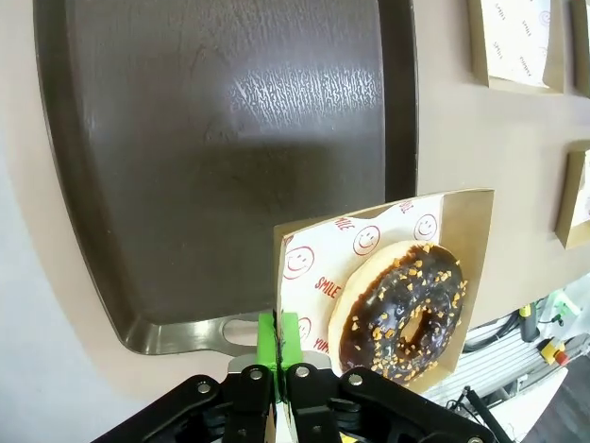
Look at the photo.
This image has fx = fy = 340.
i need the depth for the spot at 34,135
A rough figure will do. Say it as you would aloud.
Twenty-two centimetres
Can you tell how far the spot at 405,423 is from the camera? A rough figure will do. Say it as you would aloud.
Eight centimetres
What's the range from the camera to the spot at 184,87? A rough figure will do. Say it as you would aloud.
Twenty-three centimetres
